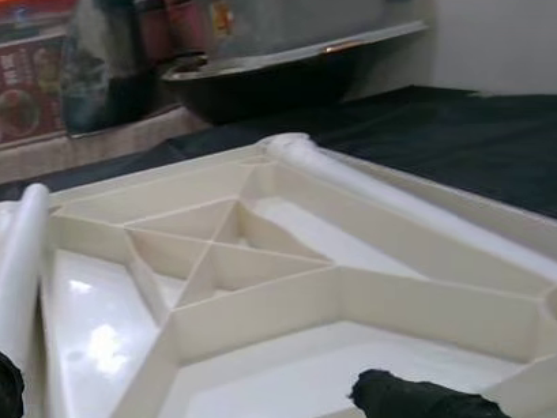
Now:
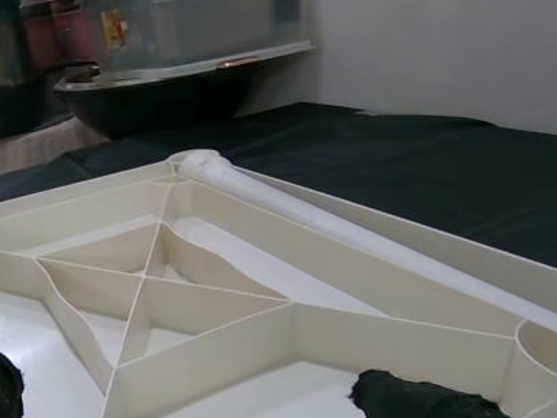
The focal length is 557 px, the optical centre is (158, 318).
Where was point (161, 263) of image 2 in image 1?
[236, 235]
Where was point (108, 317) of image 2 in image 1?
[179, 279]
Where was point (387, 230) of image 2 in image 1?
[452, 206]
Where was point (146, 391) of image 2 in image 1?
[197, 334]
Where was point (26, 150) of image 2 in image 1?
[135, 137]
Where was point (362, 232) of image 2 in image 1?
[425, 206]
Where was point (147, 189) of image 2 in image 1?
[233, 170]
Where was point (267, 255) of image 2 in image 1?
[337, 230]
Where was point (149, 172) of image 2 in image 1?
[237, 154]
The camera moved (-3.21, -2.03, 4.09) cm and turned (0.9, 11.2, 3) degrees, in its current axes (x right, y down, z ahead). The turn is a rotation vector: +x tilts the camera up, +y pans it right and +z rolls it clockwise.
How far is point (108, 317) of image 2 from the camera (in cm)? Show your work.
In image 1: (179, 279)
Lens distortion: small
Corrected for the turn = (179, 279) rotated by (-0.9, -11.2, -3) degrees = (68, 289)
Shift in x = 68 − 108 = -40 px
Pixels from centre = 68 − 158 = -90 px
Depth = (focal length × move right − pixels from centre × move ahead) / shift = (557 × (-3.21) − (-90) × 4.09) / (-40) = (-1787.97 − (-368.1)) / (-40) = -1419.87 / (-40) = 35.5 cm
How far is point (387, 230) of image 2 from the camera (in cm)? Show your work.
In image 1: (452, 206)
Lens distortion: small
Corrected for the turn = (452, 206) rotated by (-0.9, -11.2, -3) degrees = (318, 212)
Shift in x = 318 − 387 = -69 px
Pixels from centre = 318 − 158 = 160 px
Depth = (focal length × move right − pixels from centre × move ahead) / shift = (557 × (-3.21) − 160 × 4.09) / (-69) = (-1787.97 − 654.4) / (-69) = -2442.37 / (-69) = 35.4 cm
